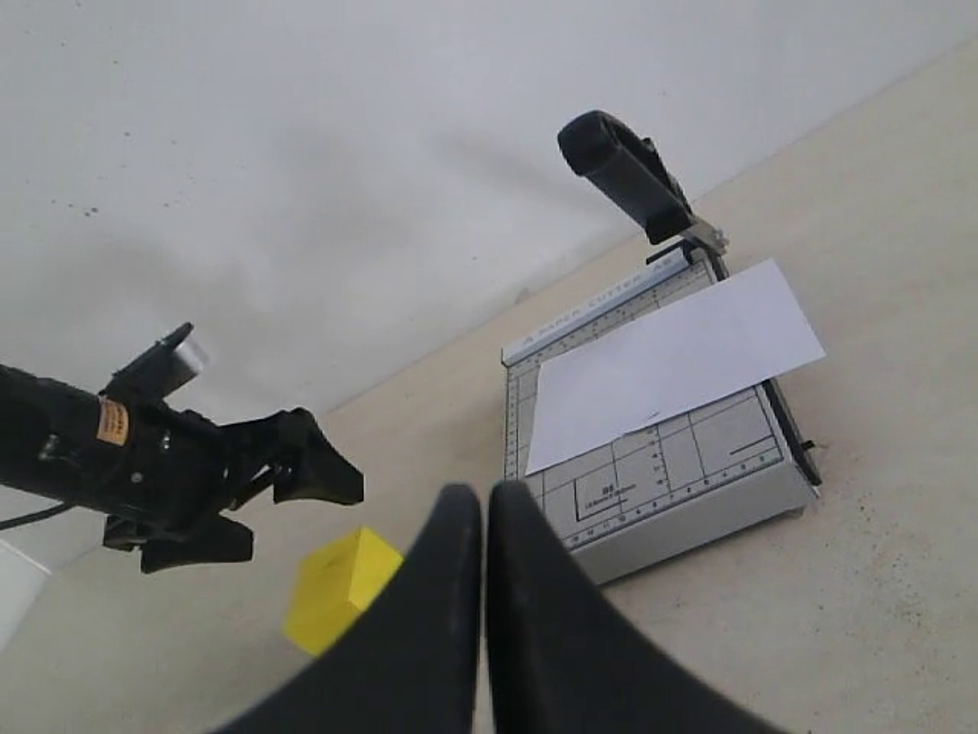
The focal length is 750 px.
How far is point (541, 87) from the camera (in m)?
0.626
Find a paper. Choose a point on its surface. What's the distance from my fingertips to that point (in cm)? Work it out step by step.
Where the fingertips would meet: pixel (482, 535), depth ≈ 12.0 cm
Paper: pixel (735, 335), depth ≈ 45.4 cm
Forward = object depth − fingertip depth = 45.4 − 12.0 = 33.4 cm
Right of the fingertips ≈ 15.1 cm
Down from the fingertips ≈ -3.2 cm
Distance = √(forward² + right² + down²) = √(33.4² + 15.1² + (-3.2)²) = 36.8 cm
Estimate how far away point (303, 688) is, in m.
0.065
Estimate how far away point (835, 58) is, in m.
0.603
